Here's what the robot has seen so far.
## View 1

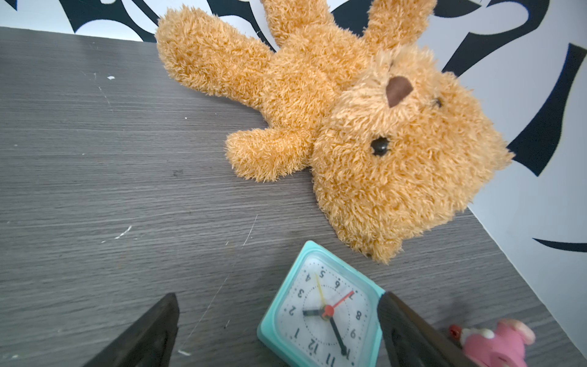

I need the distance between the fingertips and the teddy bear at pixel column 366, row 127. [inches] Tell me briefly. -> Something like 4 inches.
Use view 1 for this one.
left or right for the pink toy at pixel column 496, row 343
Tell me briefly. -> Easy: right.
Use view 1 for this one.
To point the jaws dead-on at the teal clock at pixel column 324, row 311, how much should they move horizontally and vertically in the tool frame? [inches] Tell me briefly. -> 1 inch right and 1 inch down should do it.
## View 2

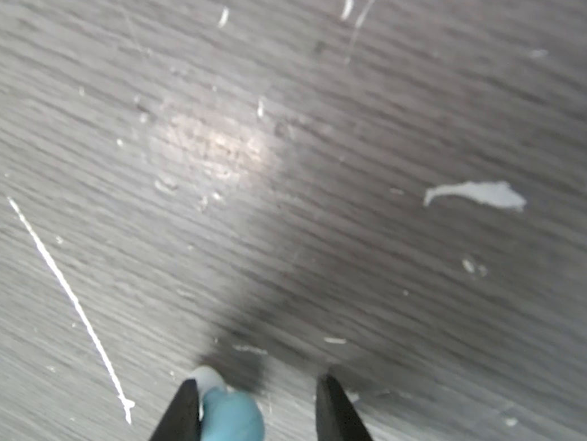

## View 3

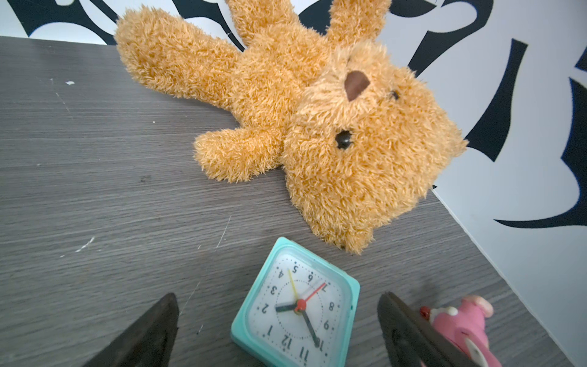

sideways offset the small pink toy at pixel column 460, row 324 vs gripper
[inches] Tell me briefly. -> 4 inches right, more or less.
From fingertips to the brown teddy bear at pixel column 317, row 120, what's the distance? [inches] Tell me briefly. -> Estimated at 4 inches.
